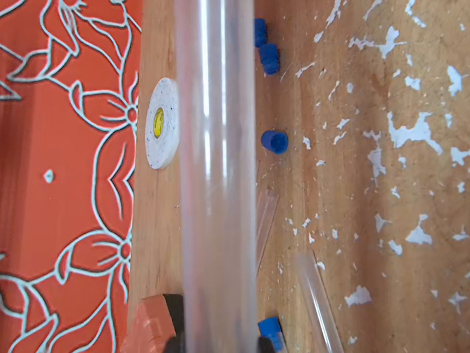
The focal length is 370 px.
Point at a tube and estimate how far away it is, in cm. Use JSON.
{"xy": [329, 342], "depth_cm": 23.1}
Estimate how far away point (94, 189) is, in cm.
64.5
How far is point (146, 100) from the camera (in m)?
0.620
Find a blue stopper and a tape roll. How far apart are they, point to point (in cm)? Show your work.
Blue stopper: at (275, 141), depth ≈ 28.3 cm
Tape roll: at (163, 113), depth ≈ 51.8 cm
Gap across the image ≈ 13.5 cm
Depth gap = 51.8 - 28.3 = 23.5 cm
Distance = √(gap across the image² + depth gap²) = √(13.5² + 23.5²) = 27.1 cm
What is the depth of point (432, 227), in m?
0.182
